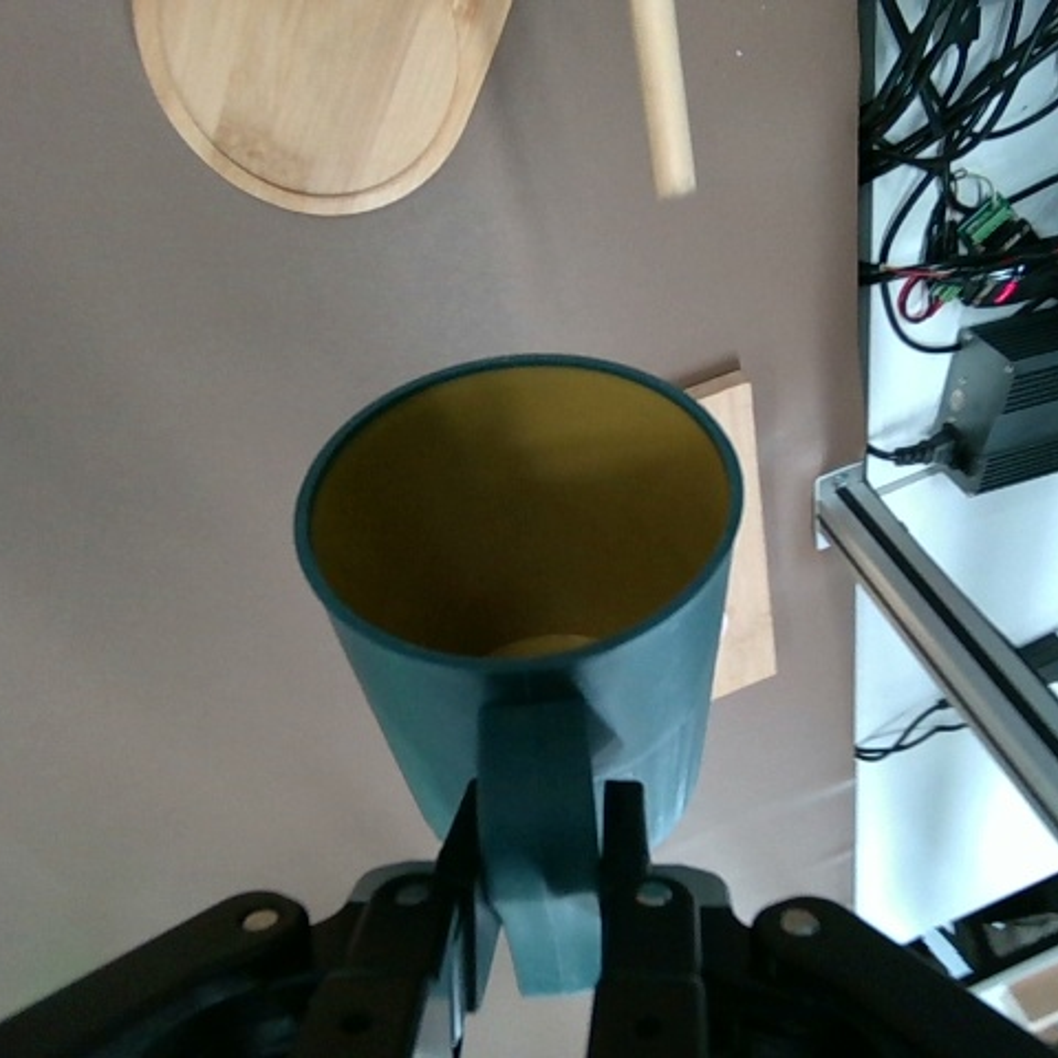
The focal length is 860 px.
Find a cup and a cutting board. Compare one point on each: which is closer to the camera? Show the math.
Cup: at (519, 523), depth ~ 21.1 cm
Cutting board: at (322, 104), depth ~ 37.0 cm
Depths: 21.1 < 37.0
Answer: cup
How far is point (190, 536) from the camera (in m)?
0.499
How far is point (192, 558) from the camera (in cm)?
50.8
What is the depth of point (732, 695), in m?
0.796
